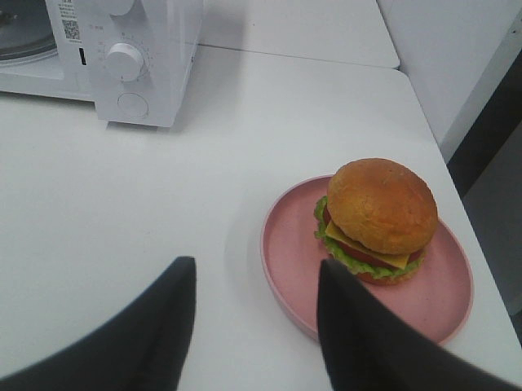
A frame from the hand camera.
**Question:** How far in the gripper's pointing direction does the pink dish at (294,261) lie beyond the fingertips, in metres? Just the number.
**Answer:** 0.237

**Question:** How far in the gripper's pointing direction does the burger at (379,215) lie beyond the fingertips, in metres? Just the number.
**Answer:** 0.210

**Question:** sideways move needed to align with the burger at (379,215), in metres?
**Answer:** 0.105 right

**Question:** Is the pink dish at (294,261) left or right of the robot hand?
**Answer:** right

